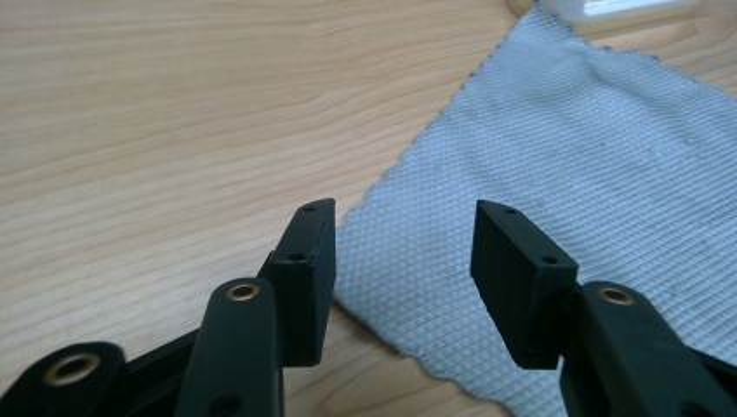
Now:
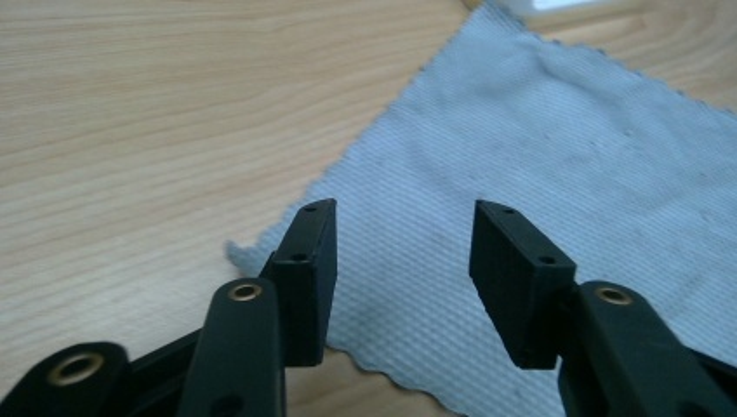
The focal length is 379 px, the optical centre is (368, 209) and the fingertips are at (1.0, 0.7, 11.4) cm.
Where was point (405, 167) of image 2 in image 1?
[462, 173]
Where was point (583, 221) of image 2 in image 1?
[645, 231]
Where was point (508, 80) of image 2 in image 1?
[559, 86]
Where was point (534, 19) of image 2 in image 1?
[583, 25]
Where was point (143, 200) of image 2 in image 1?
[207, 201]
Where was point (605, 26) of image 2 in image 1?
[656, 32]
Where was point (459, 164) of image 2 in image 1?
[516, 170]
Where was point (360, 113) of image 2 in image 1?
[414, 118]
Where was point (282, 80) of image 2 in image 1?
[336, 85]
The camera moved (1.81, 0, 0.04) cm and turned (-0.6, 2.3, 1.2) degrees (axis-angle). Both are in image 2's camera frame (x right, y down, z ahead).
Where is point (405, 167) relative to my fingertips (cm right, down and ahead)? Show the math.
Same point in image 1: (462, 173)
Lens distortion: small
Corrected for the turn = (462, 173) rotated by (0.6, -2.3, -1.2) degrees = (445, 168)
Disparity in x = 445 − 405 = 40 px
Pixels from centre = 445 − 368 = 77 px
Depth = (focal length × move right − pixels from centre × move ahead) ÷ disparity = (379 × 1.81 − 77 × 0.04) ÷ 40 = (685.99 − 3.08) ÷ 40 = 682.91 ÷ 40 = 17.1 cm
Right of the camera = (x − centre x) × depth ÷ focal length = (405 − 368) × 17.1 ÷ 379 = 1.7 cm
Down from the camera = (y − centre y) × depth ÷ focal length = (167 − 209) × 17.1 ÷ 379 = -1.9 cm
Offset = (right, down, depth) − fingertips = (1.7, -1.9, 17.1) − (1.0, 0.7, 11.4) = (0.7, -2.6, 5.7) cm
Between the fingers? no
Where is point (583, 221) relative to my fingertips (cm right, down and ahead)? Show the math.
Same point in image 1: (645, 231)
Lens distortion: small
Corrected for the turn = (645, 231) rotated by (0.6, -2.3, -1.2) degrees = (623, 221)
Disparity in x = 623 − 583 = 40 px
Pixels from centre = 623 − 368 = 255 px
Depth = (focal length × move right − pixels from centre × move ahead) ÷ disparity = (379 × 1.81 − 255 × 0.04) ÷ 40 = (685.99 − 10.2) ÷ 40 = 675.79 ÷ 40 = 16.9 cm
Right of the camera = (x − centre x) × depth ÷ focal length = (583 − 368) × 16.9 ÷ 379 = 9.6 cm
Down from the camera = (y − centre y) × depth ÷ focal length = (221 − 209) × 16.9 ÷ 379 = 0.5 cm
Offset = (right, down, depth) − fingertips = (9.6, 0.5, 16.9) − (1.0, 0.7, 11.4) = (8.6, -0.2, 5.5) cm
Between the fingers? no
